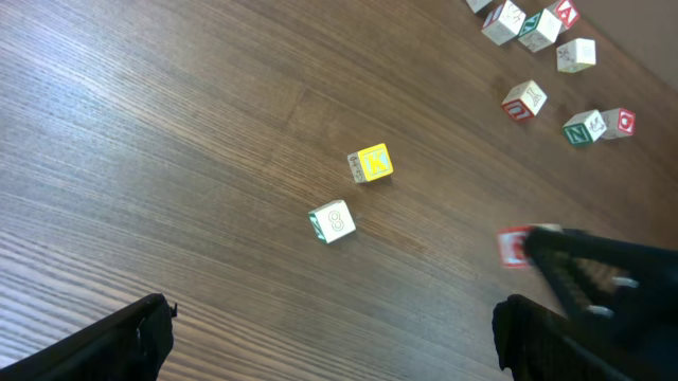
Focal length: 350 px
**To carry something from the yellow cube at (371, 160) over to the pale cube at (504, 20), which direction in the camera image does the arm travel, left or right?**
right

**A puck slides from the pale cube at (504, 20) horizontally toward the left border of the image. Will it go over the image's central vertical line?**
yes

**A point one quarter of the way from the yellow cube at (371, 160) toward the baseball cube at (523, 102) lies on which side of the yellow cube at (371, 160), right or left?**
right

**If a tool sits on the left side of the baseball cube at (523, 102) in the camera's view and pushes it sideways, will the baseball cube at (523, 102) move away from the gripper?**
yes

